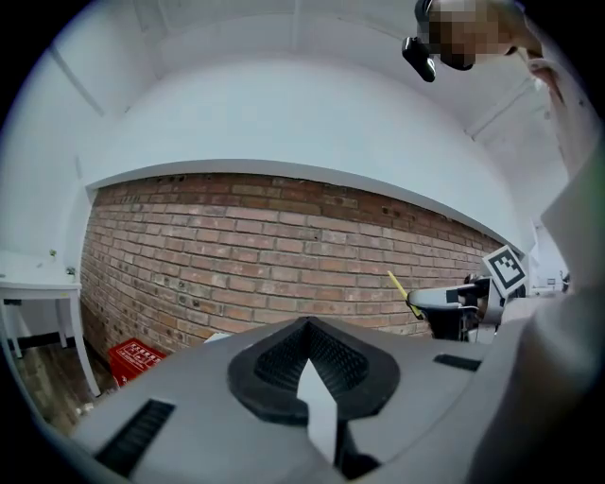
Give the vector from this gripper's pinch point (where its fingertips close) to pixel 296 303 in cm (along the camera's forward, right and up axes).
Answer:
(42.7, -4.3, -18.4)

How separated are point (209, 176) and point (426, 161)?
1166 millimetres

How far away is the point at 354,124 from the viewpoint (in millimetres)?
566

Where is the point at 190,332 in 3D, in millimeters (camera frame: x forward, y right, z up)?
(464, -503, -388)

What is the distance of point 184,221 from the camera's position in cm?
54.9

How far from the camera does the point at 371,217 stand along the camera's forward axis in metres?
0.635

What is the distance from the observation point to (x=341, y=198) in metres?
0.638

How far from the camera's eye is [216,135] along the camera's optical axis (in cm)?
48.5

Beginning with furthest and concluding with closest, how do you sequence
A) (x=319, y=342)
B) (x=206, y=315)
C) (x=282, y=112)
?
(x=282, y=112) > (x=206, y=315) > (x=319, y=342)

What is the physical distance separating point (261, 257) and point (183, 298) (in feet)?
1.324

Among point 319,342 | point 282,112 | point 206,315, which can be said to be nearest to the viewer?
point 319,342

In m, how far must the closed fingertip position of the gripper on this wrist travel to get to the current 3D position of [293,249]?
0.470

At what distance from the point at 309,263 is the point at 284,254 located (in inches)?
4.27

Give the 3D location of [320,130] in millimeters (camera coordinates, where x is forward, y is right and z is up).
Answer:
(533, 70, 502)

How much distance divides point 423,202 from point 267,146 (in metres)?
0.781

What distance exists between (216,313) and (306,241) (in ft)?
1.588

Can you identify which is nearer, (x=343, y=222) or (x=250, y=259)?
(x=250, y=259)

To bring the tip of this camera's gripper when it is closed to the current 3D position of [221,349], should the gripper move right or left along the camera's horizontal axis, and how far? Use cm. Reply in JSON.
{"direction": "left", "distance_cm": 5.2}

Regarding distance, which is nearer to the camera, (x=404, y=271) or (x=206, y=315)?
(x=206, y=315)

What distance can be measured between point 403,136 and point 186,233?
48.50 inches

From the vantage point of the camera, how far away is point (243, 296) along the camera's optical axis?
0.522 metres

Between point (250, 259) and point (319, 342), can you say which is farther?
point (250, 259)

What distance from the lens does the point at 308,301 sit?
1.782ft

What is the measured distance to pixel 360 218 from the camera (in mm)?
629

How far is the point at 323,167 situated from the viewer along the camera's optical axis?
0.500 meters

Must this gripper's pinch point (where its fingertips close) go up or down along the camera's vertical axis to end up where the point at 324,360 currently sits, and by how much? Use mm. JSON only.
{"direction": "down", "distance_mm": 27}

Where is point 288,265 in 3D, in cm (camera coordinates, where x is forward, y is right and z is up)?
(56.2, -6.5, -8.5)
